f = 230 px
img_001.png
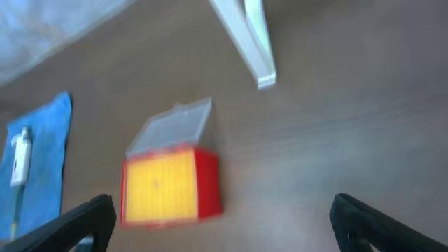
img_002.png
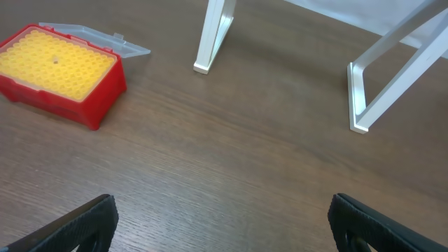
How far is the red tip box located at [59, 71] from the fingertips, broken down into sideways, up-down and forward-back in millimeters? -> left 191 mm, up 7 mm and forward 184 mm
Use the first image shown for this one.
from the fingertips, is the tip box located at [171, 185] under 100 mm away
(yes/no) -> no
